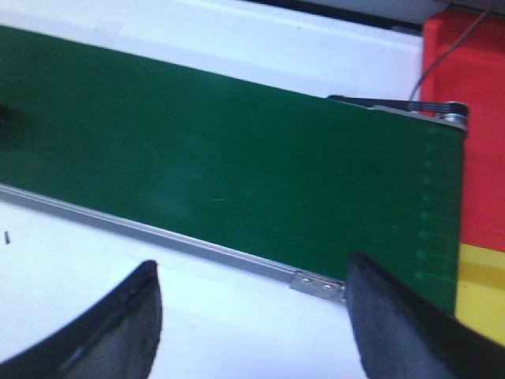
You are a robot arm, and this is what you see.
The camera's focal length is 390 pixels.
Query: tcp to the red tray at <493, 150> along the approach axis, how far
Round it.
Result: Around 28 cm forward.
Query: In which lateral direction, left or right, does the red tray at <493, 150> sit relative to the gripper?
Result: That's right.
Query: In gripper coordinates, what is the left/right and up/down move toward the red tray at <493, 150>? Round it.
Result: You'd move 24 cm right and 4 cm down.
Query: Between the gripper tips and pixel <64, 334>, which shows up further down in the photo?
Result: Pixel <64, 334> is further down in the photo.
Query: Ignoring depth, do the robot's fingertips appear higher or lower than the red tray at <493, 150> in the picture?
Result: In the picture, the robot's fingertips appear lower than the red tray at <493, 150>.
